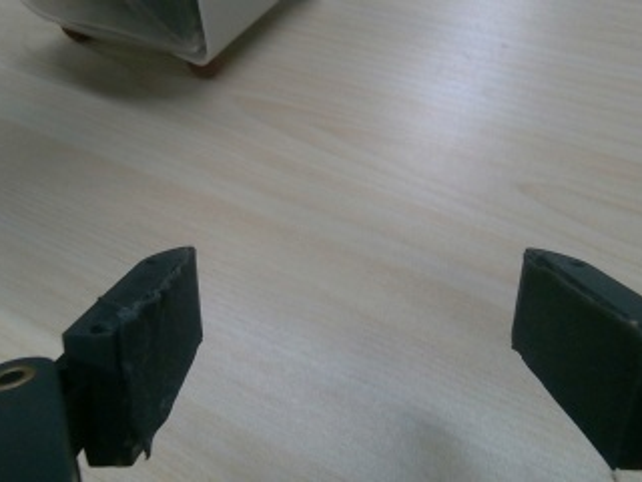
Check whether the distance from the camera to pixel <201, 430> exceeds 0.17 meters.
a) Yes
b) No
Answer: b)
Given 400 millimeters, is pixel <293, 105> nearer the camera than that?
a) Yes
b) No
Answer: a)
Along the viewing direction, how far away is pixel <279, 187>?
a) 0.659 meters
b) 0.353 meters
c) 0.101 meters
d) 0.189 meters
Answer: d)
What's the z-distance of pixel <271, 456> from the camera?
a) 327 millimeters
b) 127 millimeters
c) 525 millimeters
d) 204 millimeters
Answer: b)
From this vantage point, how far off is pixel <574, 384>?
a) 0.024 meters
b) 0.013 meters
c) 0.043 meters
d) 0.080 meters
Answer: d)
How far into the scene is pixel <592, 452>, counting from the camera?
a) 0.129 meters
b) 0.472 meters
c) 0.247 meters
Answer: a)
